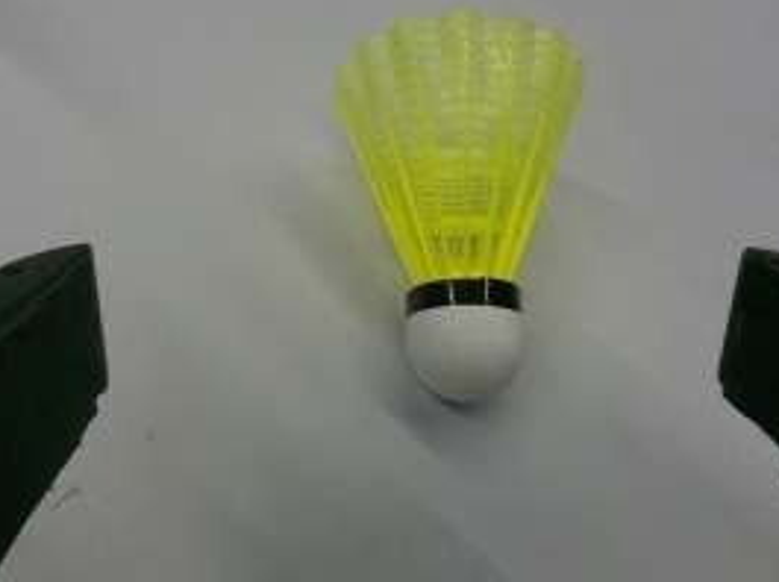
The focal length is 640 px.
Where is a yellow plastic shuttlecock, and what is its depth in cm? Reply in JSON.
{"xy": [460, 89], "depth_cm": 14.4}
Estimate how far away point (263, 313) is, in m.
0.159
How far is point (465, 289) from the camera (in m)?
0.135
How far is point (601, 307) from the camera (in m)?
0.172
